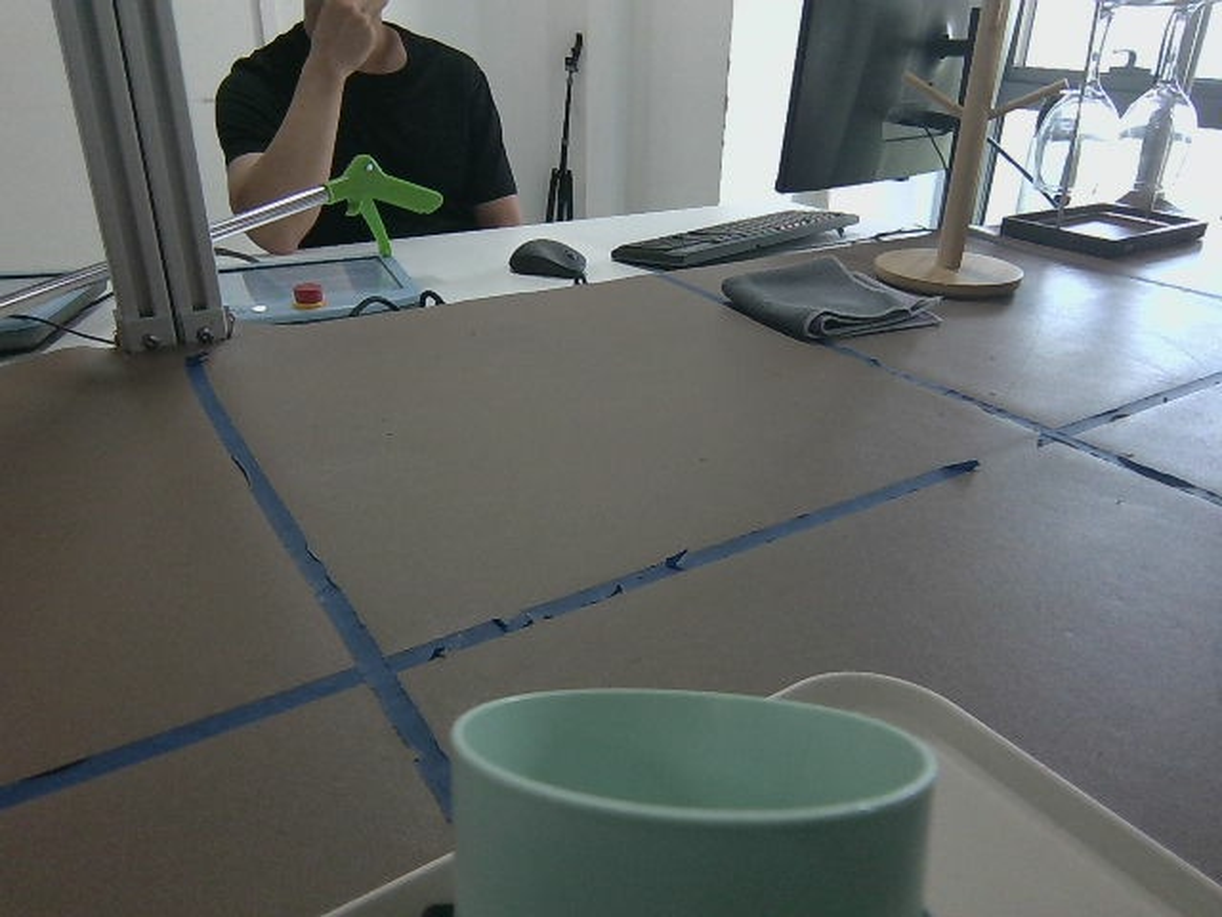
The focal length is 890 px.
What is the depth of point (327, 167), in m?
1.294
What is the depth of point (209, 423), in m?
0.493
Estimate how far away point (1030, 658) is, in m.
0.323
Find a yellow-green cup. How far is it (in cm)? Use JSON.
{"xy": [608, 807], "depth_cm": 10.9}
